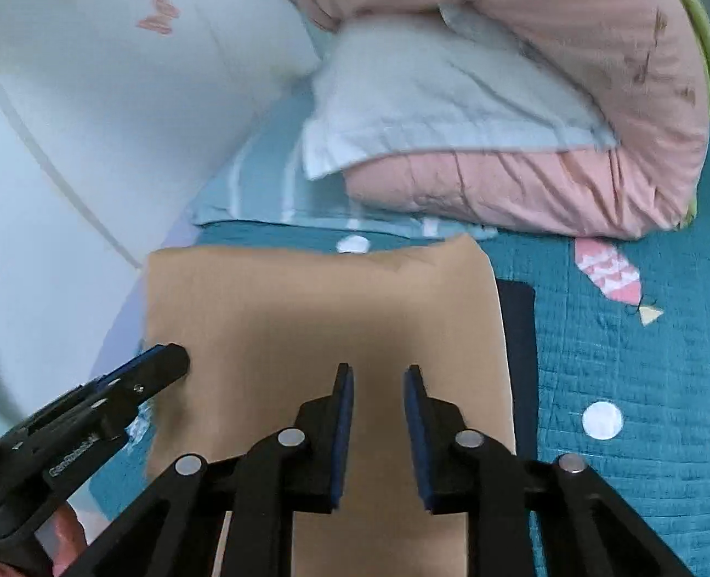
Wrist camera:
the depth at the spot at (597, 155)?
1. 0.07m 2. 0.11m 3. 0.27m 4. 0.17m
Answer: 3.
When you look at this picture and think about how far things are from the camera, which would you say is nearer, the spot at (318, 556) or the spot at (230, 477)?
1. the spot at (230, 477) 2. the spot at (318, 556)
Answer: 1.
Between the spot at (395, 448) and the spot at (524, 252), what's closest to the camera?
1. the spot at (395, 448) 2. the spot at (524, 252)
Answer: 1.
